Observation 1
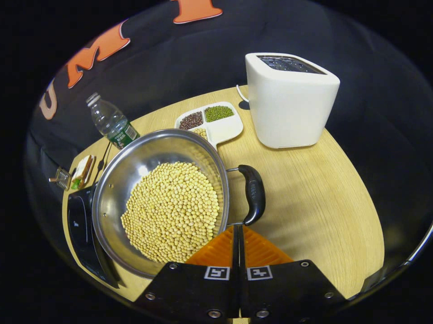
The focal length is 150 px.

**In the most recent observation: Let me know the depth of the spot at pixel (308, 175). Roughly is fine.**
Close to 8 inches.

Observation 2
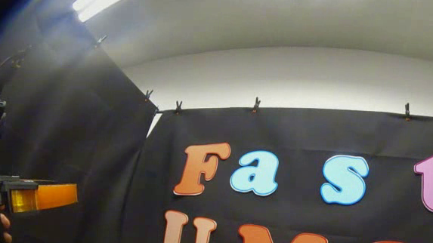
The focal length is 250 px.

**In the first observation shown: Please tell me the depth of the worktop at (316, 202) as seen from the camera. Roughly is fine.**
About 7 inches from the camera.

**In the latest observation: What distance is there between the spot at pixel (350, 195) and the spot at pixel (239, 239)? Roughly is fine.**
~17 inches

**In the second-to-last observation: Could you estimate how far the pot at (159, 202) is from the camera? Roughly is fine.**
Looks like 9 inches.

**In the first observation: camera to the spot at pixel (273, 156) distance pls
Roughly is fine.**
It's about 9 inches away.

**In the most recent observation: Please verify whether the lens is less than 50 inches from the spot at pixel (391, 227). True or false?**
True

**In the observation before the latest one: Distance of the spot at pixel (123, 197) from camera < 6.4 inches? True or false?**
False

